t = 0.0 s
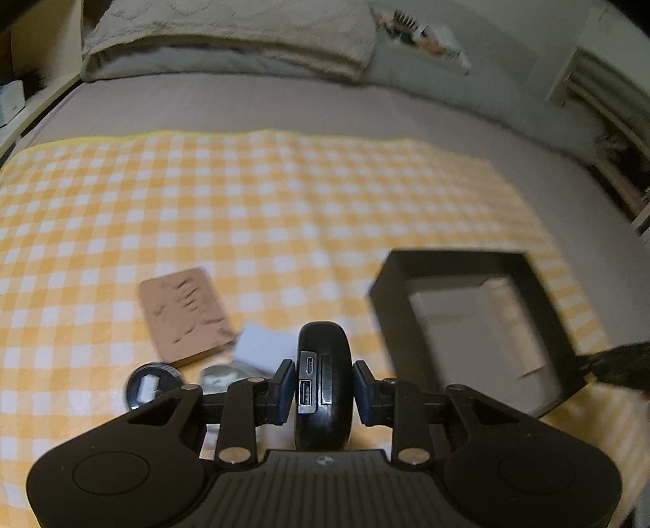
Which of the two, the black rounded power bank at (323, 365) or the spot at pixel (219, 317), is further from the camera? The spot at pixel (219, 317)
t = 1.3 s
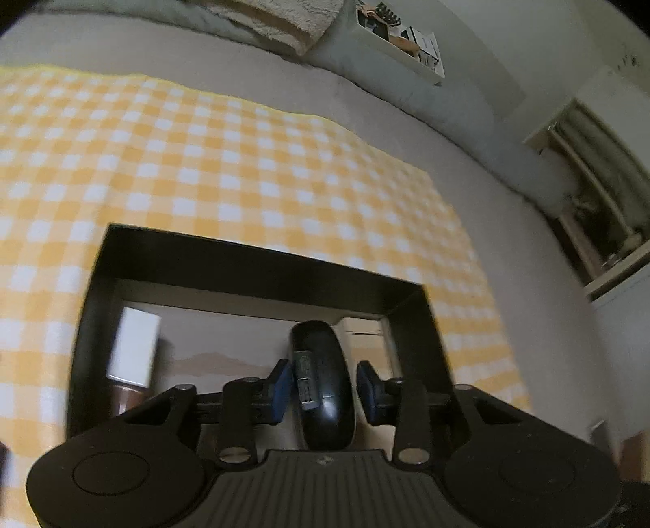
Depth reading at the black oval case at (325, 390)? 5.6 inches
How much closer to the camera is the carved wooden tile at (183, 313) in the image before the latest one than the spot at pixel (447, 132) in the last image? 22.7 inches
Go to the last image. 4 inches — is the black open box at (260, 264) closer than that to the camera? Nope
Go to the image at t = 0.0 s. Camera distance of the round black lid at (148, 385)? 7.2 inches
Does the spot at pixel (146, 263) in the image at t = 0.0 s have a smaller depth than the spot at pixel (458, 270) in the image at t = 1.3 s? Yep
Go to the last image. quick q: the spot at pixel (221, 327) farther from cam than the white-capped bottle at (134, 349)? Yep
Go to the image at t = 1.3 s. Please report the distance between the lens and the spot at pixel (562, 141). 39.9 inches
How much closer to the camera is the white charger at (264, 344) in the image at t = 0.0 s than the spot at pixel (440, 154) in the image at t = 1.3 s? 17.9 inches
